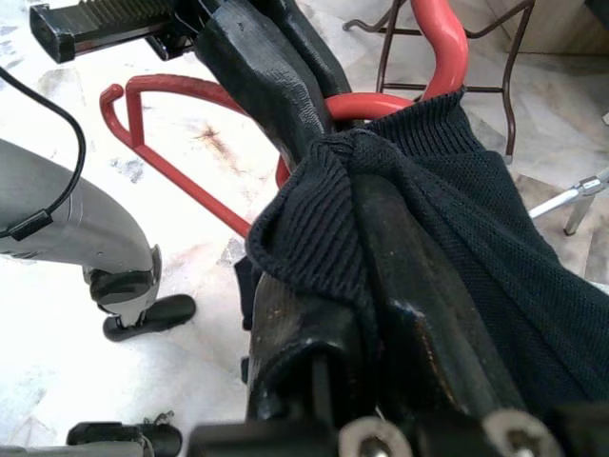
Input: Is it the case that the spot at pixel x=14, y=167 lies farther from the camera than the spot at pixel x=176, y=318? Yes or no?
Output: no
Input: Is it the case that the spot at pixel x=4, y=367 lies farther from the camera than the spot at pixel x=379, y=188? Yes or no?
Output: yes
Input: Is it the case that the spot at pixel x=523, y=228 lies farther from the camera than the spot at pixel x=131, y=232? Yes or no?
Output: no
